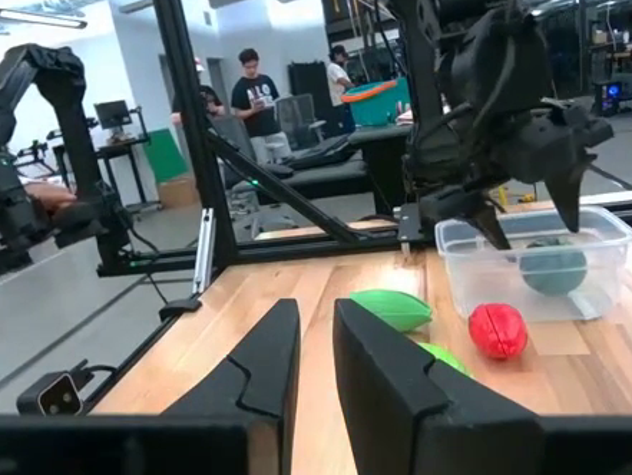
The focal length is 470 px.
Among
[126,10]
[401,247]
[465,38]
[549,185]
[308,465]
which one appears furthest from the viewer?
[126,10]

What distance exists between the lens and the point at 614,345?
0.43 metres

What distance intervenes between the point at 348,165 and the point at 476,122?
2.546 ft

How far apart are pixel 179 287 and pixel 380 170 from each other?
0.56m

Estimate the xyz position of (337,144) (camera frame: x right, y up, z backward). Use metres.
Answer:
(0.056, 0.254, -1.279)

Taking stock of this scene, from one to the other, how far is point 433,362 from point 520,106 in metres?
0.36

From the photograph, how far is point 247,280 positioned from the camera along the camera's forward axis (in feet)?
2.38

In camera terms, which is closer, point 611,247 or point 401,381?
point 401,381

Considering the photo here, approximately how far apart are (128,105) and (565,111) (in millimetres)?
4821

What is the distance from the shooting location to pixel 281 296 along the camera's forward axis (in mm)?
649

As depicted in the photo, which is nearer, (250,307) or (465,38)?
(465,38)

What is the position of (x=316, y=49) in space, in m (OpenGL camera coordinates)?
(-0.008, 2.005, -4.979)

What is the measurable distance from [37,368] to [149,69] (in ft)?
11.69

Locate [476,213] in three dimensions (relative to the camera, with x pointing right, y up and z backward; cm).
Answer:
(15.4, 2.4, -46.3)

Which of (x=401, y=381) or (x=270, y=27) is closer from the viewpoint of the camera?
(x=401, y=381)

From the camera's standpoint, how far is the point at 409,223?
779 mm

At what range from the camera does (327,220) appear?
0.76 metres

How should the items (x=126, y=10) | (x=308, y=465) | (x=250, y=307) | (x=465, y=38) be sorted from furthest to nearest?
(x=126, y=10) > (x=250, y=307) > (x=465, y=38) > (x=308, y=465)

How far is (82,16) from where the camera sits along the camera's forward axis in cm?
436.4

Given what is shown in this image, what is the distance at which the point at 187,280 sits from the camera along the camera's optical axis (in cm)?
75.3

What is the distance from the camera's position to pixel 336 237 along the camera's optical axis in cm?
76.9

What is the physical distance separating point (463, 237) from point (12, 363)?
266.0 centimetres

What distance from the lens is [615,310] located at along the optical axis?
480mm
